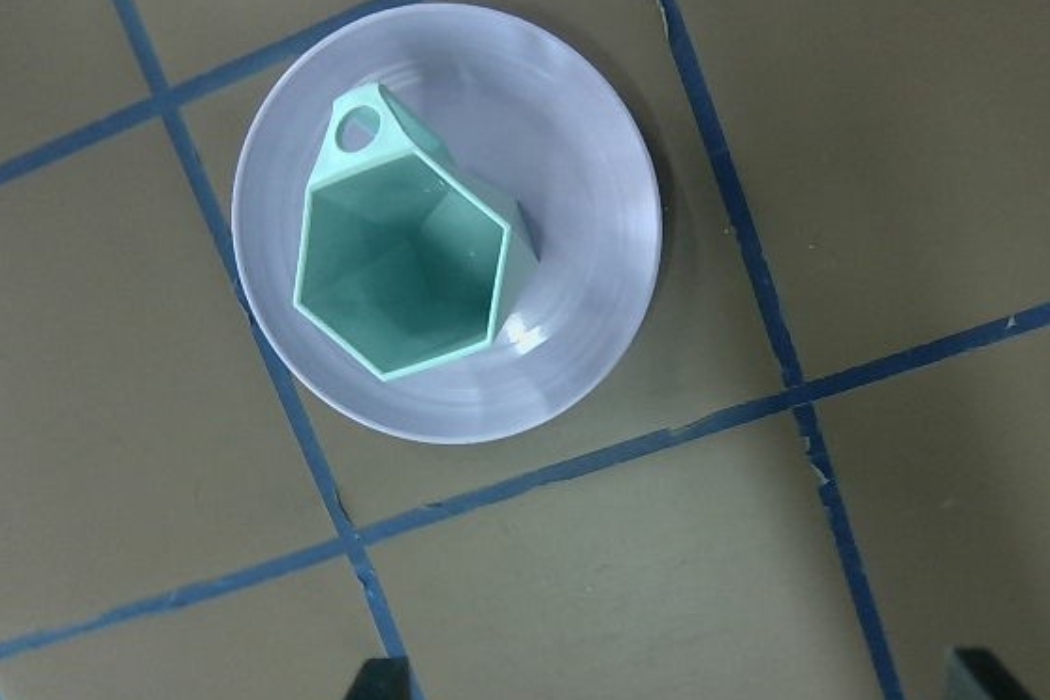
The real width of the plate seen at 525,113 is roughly 21 centimetres.
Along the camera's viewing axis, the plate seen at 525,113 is 41 centimetres out.
